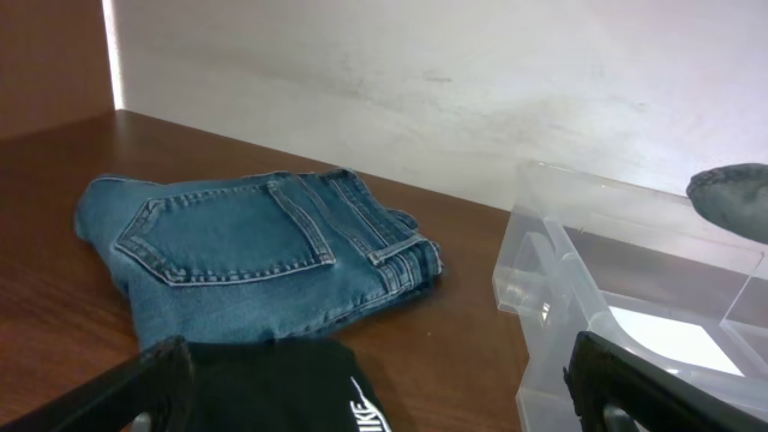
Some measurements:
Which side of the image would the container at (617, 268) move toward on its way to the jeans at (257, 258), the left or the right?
left
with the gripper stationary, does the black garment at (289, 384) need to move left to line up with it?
nope
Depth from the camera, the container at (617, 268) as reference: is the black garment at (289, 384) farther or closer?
closer
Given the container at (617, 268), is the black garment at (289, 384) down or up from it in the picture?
down
